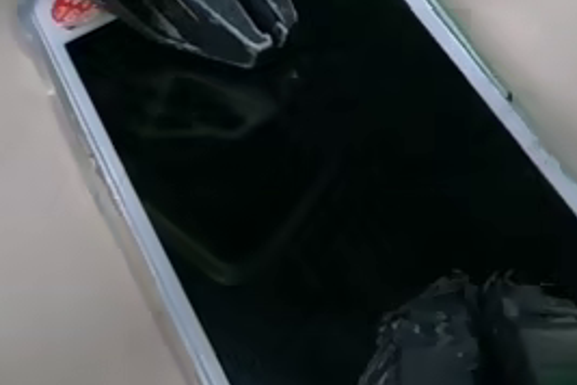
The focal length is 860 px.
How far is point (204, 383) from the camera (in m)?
0.112
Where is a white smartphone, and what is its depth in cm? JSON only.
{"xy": [288, 184], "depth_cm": 12.2}
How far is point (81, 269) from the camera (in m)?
0.124
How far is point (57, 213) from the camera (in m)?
0.128
